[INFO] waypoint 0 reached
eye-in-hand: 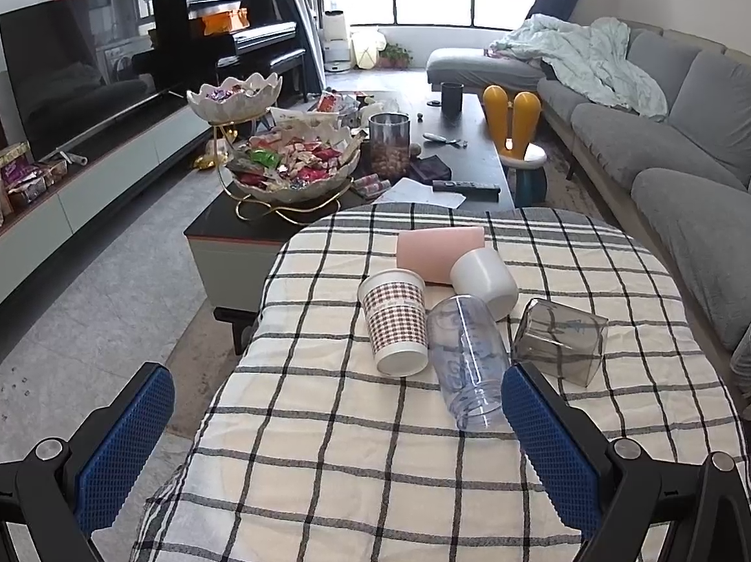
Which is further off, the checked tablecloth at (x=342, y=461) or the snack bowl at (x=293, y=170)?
the snack bowl
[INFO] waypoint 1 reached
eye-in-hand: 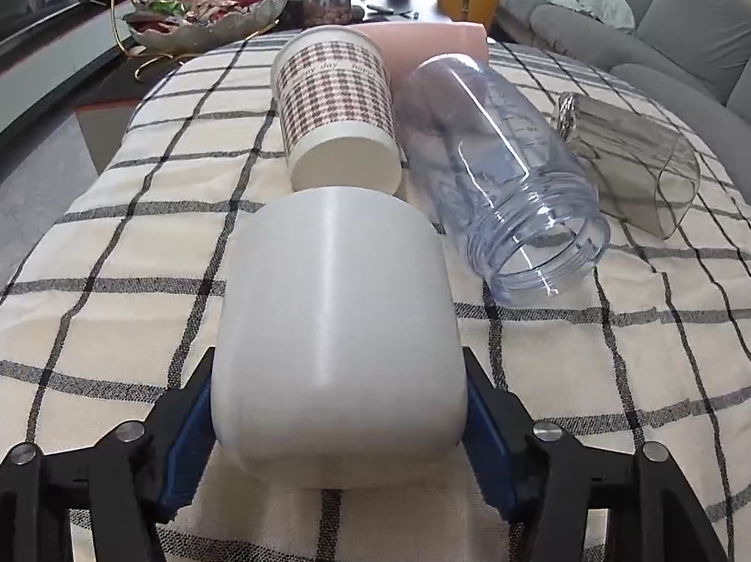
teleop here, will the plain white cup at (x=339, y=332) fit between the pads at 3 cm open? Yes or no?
no
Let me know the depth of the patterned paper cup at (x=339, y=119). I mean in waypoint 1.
16.1 cm
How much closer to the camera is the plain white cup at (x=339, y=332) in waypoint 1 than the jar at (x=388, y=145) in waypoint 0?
79.9 cm
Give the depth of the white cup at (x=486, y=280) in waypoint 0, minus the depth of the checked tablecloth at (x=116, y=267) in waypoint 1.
23.4 cm
